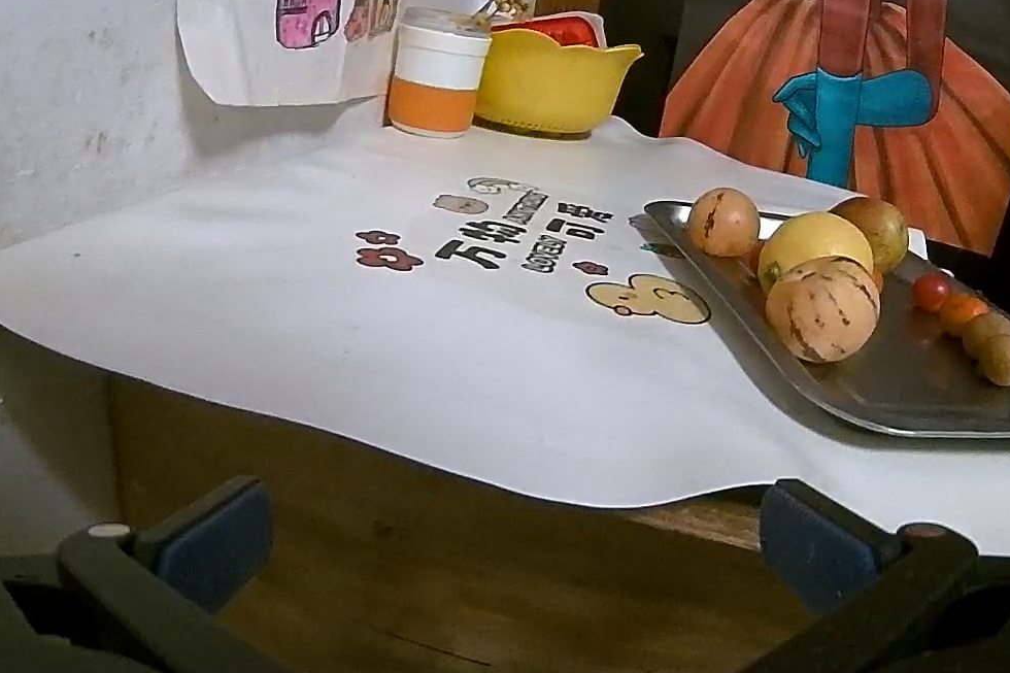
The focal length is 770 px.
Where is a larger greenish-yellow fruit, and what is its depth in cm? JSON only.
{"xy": [804, 238], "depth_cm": 35.7}
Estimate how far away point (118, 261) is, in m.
0.29
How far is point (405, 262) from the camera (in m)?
0.36
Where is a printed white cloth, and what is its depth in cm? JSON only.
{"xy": [477, 303], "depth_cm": 32.4}
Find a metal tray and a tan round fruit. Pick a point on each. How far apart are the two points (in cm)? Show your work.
Metal tray: pixel (912, 382), depth ≈ 32.4 cm
Tan round fruit: pixel (724, 224), depth ≈ 45.3 cm
Difference across the image ≈ 10.4 cm
Depth difference = 45.3 - 32.4 = 12.9 cm
Total distance = sqrt(difference across the image^2 + depth difference^2) = sqrt(10.4^2 + 12.9^2) = 16.6 cm
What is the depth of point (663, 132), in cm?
113.5
